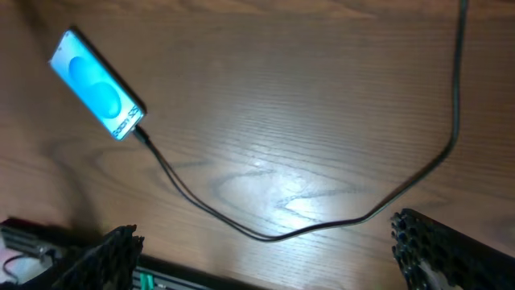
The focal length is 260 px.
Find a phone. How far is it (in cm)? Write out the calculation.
Position in the image: (92, 79)
Endpoints: (59, 42), (133, 126)
Apparent size = √((133 − 59)² + (126 − 42)²) = 112 px
Actual size ≈ 14.5 cm
Depth = focal length × actual size / apparent size = 260 × 14.5 / 112 = 33.7 cm
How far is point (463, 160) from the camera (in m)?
0.264
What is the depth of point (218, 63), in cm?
30.0
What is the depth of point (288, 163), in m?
0.317
